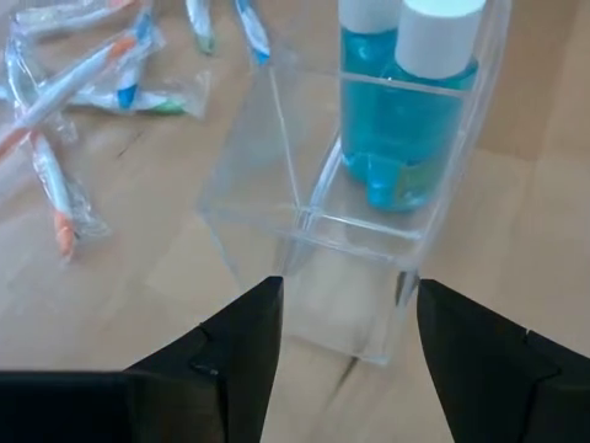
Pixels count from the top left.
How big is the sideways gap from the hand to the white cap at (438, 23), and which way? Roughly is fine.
0.03 m right, roughly.
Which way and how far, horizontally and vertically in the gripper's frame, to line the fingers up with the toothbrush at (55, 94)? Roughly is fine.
Go 0.16 m left and 0.05 m up.
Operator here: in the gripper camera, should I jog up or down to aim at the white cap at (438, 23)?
Up in the wrist-cam view.
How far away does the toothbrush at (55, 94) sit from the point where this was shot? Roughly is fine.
That's 0.22 m.
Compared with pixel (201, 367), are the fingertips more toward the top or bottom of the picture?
The fingertips are closer to the top edge than pixel (201, 367).
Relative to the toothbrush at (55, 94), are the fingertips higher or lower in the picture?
In the picture, the fingertips appear lower than the toothbrush at (55, 94).
